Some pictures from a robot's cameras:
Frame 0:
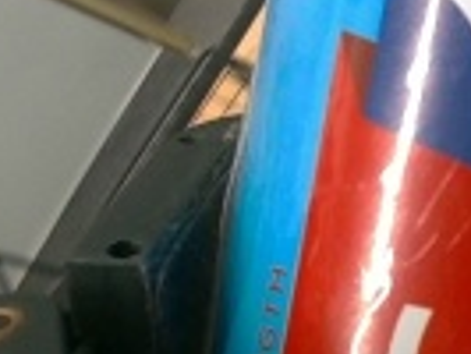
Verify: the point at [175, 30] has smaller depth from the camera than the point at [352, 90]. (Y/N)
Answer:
N
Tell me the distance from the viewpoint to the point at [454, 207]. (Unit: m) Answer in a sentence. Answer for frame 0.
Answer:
Its depth is about 0.060 m.
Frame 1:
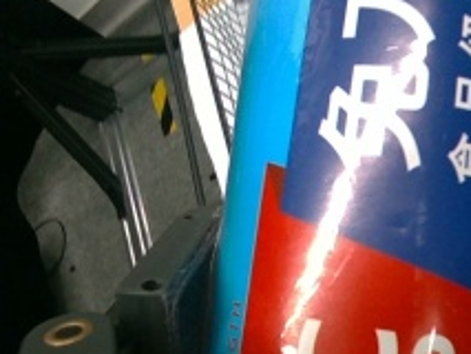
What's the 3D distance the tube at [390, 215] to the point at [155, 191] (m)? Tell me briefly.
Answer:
1.298 m or so.
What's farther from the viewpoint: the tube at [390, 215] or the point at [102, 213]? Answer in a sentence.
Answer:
The more distant is the point at [102, 213].
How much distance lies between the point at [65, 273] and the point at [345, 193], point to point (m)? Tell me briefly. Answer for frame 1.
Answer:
roughly 1.515 m
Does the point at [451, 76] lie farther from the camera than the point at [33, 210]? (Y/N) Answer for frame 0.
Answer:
N
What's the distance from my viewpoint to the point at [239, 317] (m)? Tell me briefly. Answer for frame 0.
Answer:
About 0.073 m.
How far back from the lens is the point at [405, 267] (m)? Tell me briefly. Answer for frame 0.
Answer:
Roughly 0.061 m.
